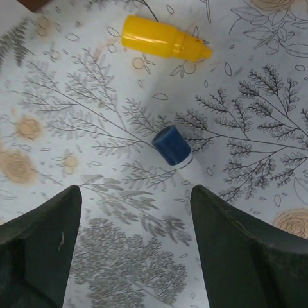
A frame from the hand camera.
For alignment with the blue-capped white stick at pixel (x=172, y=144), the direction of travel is right.
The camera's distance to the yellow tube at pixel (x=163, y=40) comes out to 17.9 cm.
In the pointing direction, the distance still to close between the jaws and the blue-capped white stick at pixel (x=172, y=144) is 5.1 cm.
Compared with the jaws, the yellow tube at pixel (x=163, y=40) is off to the right.
